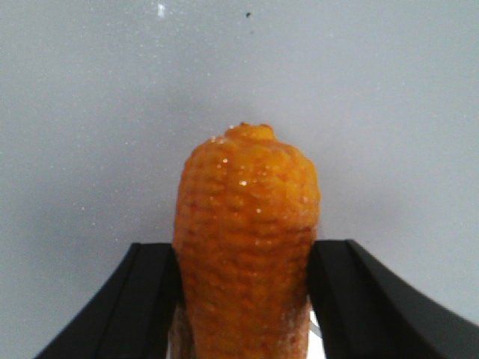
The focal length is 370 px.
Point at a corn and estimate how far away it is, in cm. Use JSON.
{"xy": [246, 247], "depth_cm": 9.9}
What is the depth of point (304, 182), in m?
0.11
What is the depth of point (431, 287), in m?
0.15
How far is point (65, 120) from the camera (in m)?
0.15
